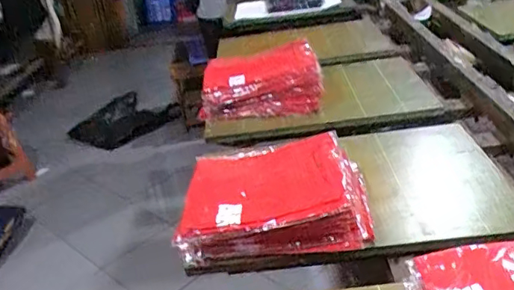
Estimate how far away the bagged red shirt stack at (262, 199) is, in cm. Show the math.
Opposite edges: (173, 237), (368, 199)
Physical size ≈ 36.1 cm
Apparent size = √((368 − 173)² + (237 − 199)²) = 199 px
Focal length ≈ 520 px
Depth = focal length × physical size ÷ apparent size = 520 × 36.1 ÷ 199 = 94.3 cm
